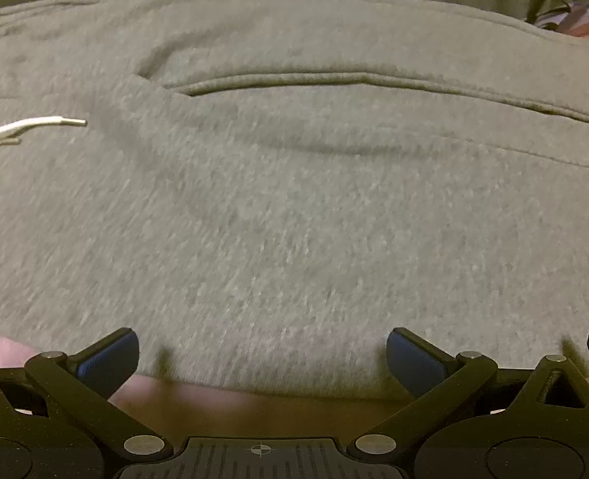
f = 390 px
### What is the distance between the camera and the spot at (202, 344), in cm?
19.1

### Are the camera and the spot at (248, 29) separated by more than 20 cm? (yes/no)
Yes.

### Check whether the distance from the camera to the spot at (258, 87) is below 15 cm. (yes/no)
No.

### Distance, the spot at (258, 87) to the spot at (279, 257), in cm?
18.3

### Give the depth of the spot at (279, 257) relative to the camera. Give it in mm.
224

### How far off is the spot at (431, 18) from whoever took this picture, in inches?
17.3

